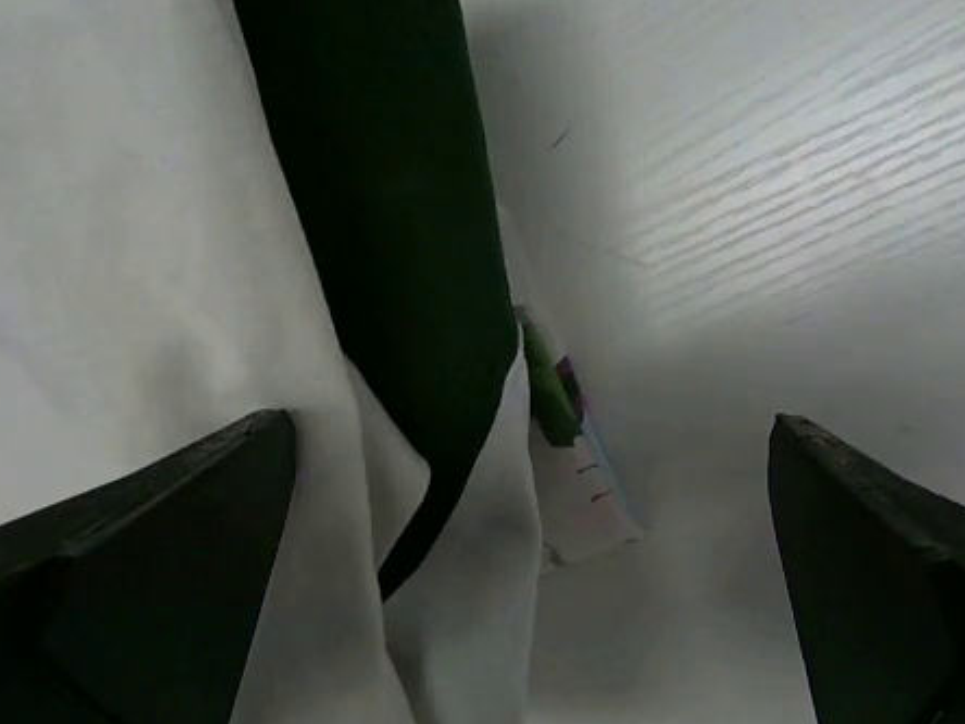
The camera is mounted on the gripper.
After a horizontal flip of the picture, would the small care label at column 587, row 485 sit further to the right or left than the white tee at column 74, row 220?
A) left
B) right
-> A)
In a swap of the small care label at column 587, row 485 and the white tee at column 74, row 220, is the small care label at column 587, row 485's trip across the image toward the right or left?
A) left
B) right
-> A)
To touch the white tee at column 74, row 220, would the camera have to travel farther than the small care label at column 587, row 485 is from it?
A) no
B) yes
-> A)
If a waterline drawn on the image rose steadily from its bottom edge, which of the small care label at column 587, row 485 or the white tee at column 74, row 220 would it reach first?
A) the small care label
B) the white tee
-> A)
